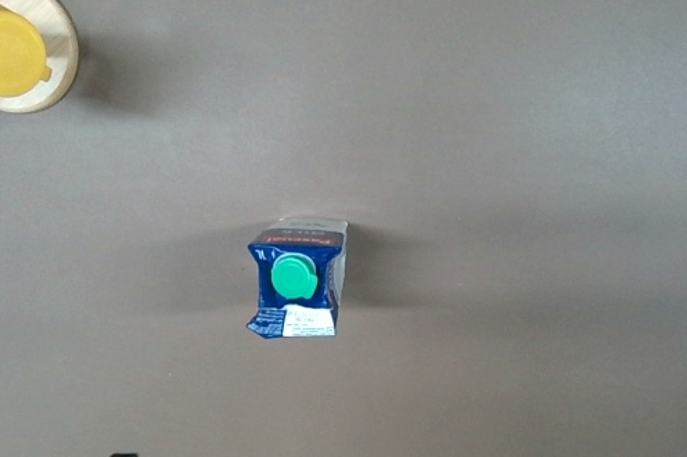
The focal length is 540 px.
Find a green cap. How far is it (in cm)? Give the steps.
Position in the image: (292, 276)
Edge pixels: (272, 276), (317, 276)
Span in the image = 317 - 272 = 45 px
Physical span ≈ 3.4 cm
Depth = focal length * physical span / span in the image = 540 * 3.4 / 45 = 40.8 cm
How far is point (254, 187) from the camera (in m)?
0.579
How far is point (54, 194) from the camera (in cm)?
58.7
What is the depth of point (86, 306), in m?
0.614
